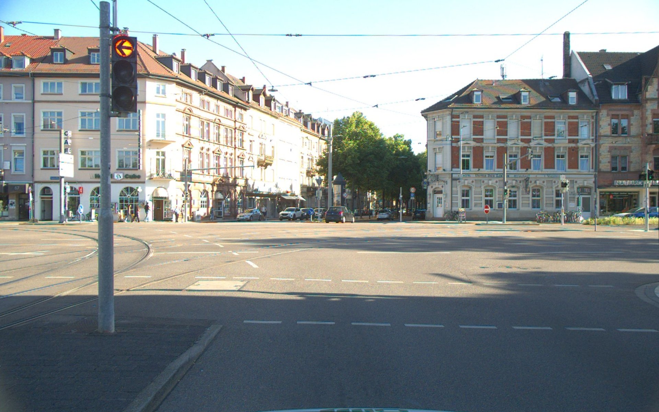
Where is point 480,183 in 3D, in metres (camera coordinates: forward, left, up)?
(57.91, -15.24, 1.95)

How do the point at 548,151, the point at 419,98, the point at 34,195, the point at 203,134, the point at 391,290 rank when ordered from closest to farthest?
the point at 391,290
the point at 419,98
the point at 34,195
the point at 548,151
the point at 203,134

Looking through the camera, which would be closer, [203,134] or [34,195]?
[34,195]

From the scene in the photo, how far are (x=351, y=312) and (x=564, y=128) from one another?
5681 centimetres

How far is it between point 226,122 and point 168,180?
1523cm

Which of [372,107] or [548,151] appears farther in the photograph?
[548,151]

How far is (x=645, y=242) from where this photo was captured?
71.0 feet

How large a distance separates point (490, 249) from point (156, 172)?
46.2 metres

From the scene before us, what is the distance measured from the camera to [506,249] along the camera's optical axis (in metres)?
18.1

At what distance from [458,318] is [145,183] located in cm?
5417

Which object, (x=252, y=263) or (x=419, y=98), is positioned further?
(x=419, y=98)

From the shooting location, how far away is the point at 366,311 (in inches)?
307

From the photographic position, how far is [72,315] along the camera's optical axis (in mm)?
7026

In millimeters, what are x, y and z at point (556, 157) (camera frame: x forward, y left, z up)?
(58199, -23300, 4496)

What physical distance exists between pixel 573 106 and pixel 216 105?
134ft

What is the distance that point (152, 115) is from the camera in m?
57.3

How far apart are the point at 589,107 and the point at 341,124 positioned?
93.4 ft

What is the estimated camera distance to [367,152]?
68.2 meters

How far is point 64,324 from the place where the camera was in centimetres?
656

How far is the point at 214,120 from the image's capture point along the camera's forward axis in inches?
2674

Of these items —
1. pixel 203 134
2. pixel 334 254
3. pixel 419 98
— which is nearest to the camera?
pixel 334 254

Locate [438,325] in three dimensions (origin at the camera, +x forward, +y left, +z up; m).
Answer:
(7.07, -1.32, -1.50)

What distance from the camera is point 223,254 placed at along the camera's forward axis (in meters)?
15.3
